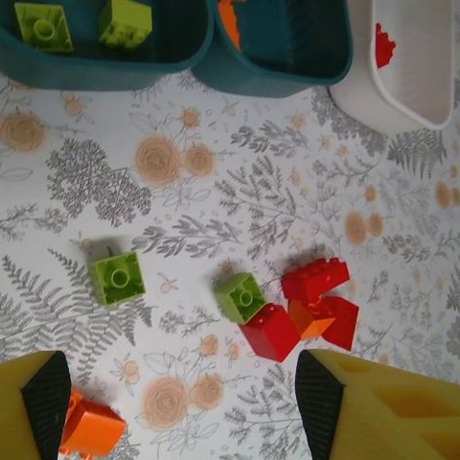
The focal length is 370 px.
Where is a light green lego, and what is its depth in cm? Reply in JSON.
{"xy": [125, 24], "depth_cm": 27.0}
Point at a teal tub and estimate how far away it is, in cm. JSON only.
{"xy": [177, 43], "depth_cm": 29.3}
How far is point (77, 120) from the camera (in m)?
0.279
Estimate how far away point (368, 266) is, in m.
0.438
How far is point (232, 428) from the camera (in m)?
0.323
